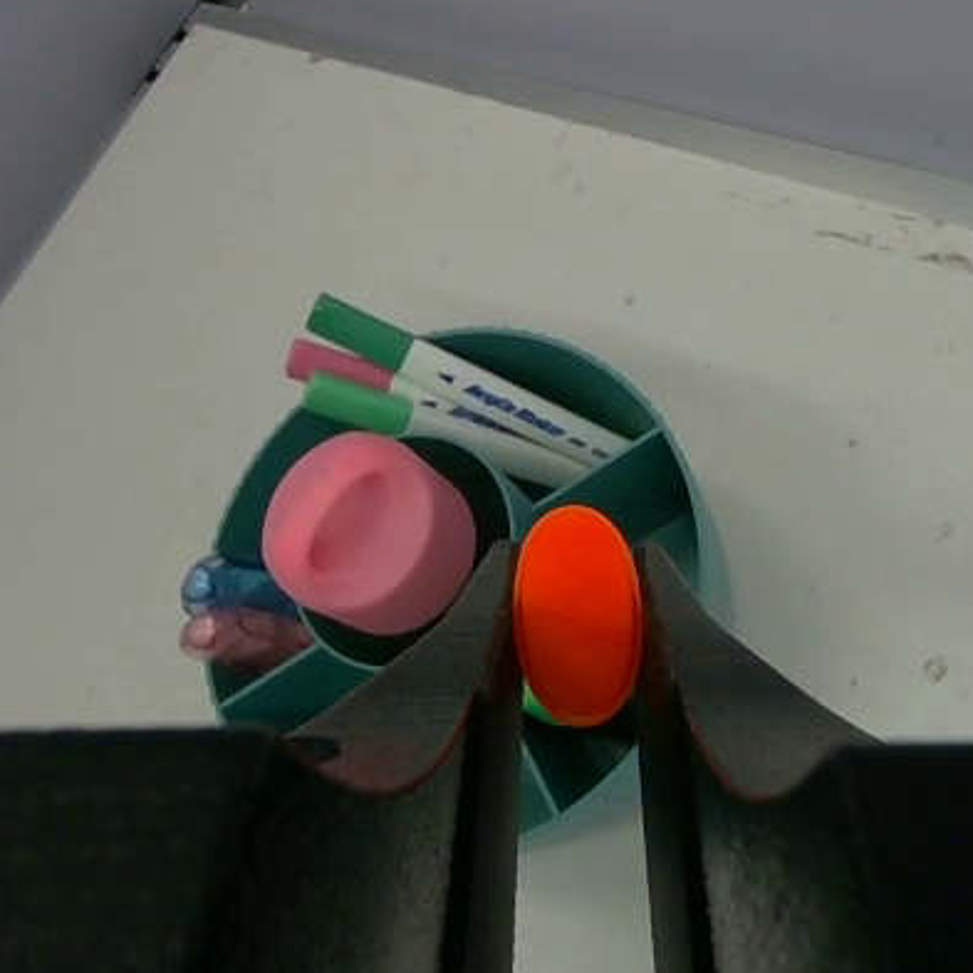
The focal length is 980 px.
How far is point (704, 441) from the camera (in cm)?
36.3
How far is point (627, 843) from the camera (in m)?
0.317
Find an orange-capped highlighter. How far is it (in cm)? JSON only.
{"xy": [575, 605], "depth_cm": 12.1}
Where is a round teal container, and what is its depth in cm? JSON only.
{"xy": [647, 488], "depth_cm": 27.8}
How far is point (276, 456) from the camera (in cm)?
29.8
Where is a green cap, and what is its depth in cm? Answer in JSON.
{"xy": [337, 323], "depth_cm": 27.9}
